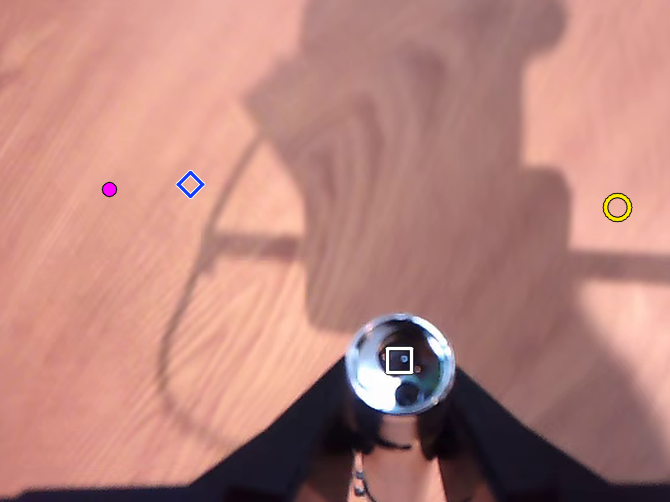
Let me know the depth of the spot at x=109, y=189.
Around 26.5 cm.
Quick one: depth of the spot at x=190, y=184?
Looks like 25.1 cm.
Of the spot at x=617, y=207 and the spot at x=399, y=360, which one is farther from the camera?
The spot at x=617, y=207 is the farther one.
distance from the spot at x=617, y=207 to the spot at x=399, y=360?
I'd say 14.1 cm.
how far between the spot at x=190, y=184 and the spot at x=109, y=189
About 4.1 cm apart.
